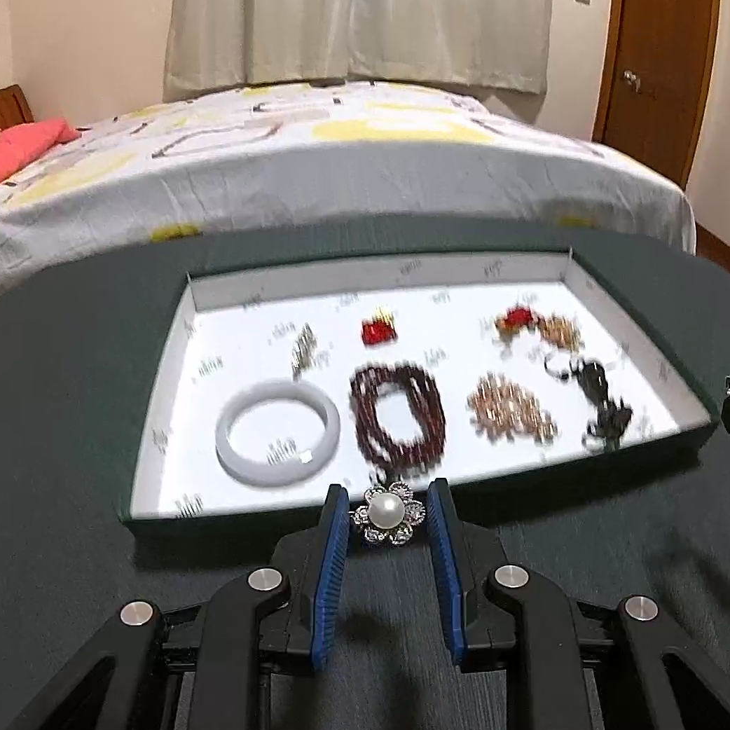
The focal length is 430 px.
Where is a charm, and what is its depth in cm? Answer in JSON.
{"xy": [389, 513], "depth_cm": 12.7}
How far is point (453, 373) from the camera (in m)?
0.272
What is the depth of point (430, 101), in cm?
101.1
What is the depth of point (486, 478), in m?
0.173
